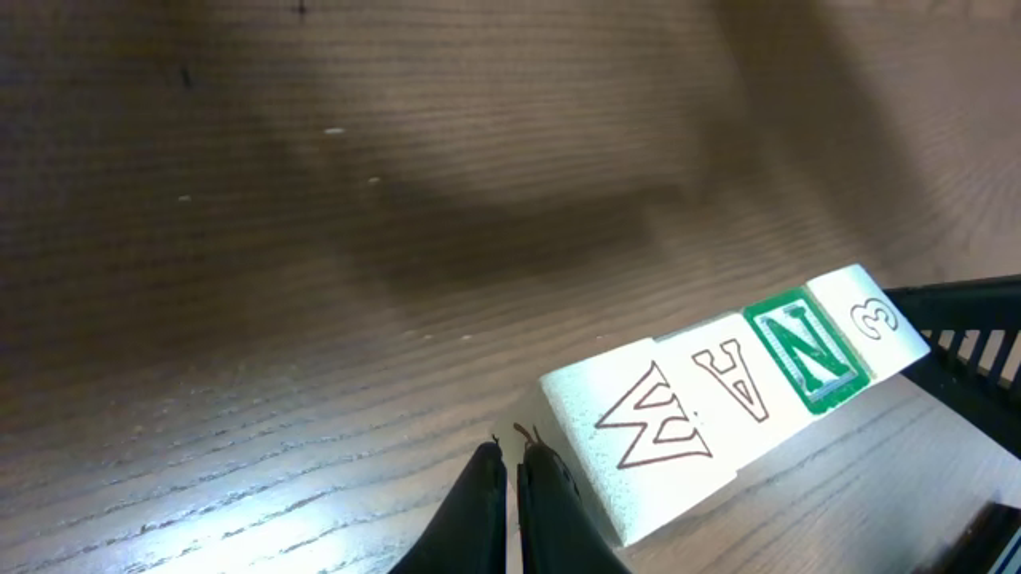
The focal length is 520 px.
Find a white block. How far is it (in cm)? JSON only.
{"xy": [887, 343], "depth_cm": 13.2}
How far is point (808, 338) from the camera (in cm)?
12.2
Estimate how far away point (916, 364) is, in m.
0.147
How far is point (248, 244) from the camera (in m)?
0.140
